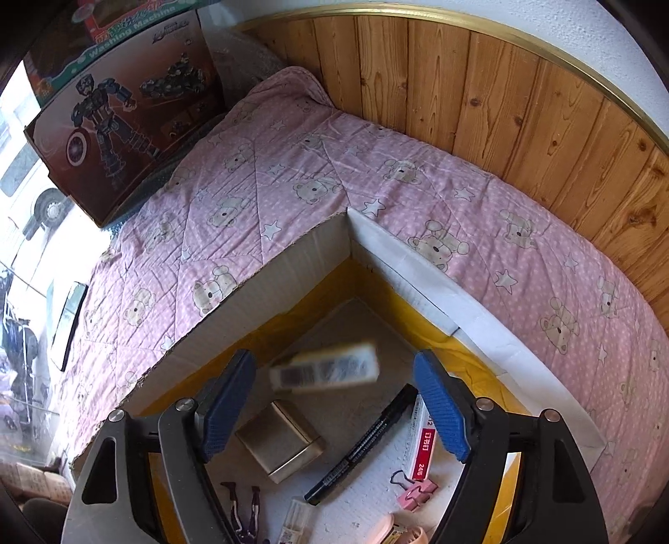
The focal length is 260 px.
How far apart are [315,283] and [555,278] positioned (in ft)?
0.949

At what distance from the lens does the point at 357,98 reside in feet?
1.253

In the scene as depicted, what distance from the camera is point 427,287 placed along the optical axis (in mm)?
124

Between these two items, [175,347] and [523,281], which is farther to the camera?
[523,281]

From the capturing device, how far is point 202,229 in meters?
0.321

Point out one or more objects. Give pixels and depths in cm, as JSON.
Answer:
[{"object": "wooden wall", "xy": [481, 96], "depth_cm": 23.7}, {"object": "pink bear-print quilt", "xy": [293, 176], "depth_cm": 34.6}, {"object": "blurred tissue pack", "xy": [324, 370], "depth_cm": 16.4}]

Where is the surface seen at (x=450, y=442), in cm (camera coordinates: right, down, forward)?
(3.9, 5.4, 6.9)

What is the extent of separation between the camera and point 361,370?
6.38 inches

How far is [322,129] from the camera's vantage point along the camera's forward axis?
0.399 meters

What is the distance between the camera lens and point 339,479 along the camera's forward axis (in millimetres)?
164

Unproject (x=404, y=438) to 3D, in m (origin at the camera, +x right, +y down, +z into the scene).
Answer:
(0.060, 0.132, 0.184)

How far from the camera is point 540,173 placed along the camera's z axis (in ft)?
0.828

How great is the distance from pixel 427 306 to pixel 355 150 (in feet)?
1.018

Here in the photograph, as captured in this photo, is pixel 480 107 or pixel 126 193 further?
pixel 126 193

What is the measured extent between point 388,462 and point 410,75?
0.480 meters

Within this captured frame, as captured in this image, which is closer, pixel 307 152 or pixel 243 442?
pixel 243 442

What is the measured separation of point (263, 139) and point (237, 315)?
38.2 cm

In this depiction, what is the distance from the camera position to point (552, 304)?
8.53 inches
